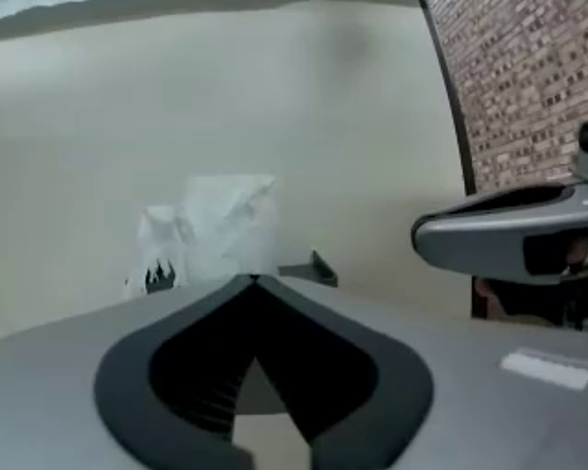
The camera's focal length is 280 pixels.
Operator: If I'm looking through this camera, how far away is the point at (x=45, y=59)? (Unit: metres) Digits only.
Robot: 0.257
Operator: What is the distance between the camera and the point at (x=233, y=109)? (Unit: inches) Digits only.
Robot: 11.8
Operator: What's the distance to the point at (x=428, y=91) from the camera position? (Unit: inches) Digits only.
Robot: 13.1
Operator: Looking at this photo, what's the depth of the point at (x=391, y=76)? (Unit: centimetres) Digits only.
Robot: 32.4
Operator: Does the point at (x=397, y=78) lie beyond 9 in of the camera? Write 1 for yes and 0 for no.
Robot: 1
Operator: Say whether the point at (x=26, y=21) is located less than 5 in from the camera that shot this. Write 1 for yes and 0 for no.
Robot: 0
